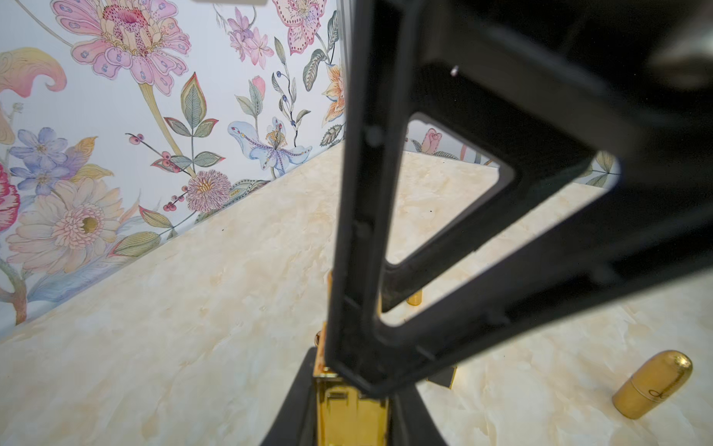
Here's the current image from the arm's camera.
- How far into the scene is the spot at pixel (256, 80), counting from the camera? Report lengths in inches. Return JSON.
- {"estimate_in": 21.0}
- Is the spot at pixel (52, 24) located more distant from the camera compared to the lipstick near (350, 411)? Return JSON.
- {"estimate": true}
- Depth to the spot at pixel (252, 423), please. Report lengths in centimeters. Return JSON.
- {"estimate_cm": 23.6}
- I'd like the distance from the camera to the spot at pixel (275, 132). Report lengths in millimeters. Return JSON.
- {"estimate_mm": 609}
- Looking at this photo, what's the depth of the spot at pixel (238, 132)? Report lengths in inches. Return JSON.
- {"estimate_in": 21.1}
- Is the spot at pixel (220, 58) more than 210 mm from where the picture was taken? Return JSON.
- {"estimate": true}
